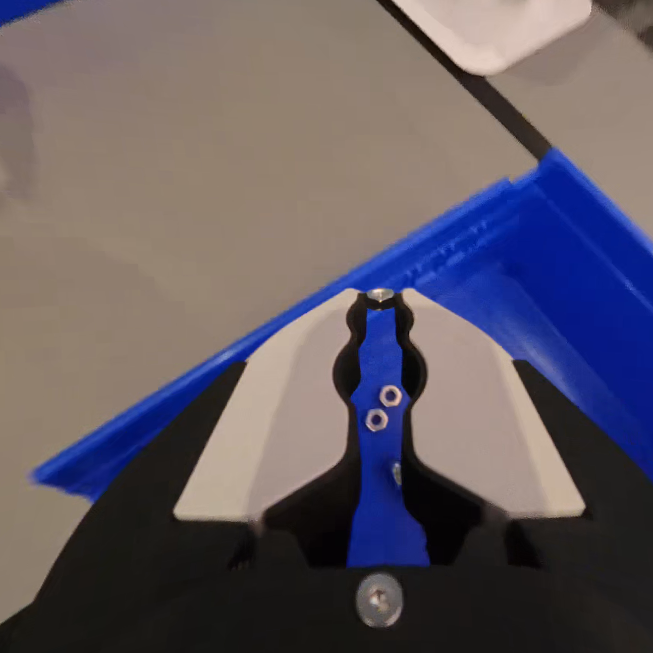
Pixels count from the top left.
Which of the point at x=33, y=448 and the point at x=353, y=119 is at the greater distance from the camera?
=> the point at x=353, y=119
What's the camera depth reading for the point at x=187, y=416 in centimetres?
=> 8.7 cm
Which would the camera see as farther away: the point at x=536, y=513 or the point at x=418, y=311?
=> the point at x=418, y=311
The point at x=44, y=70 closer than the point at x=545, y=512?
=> nope
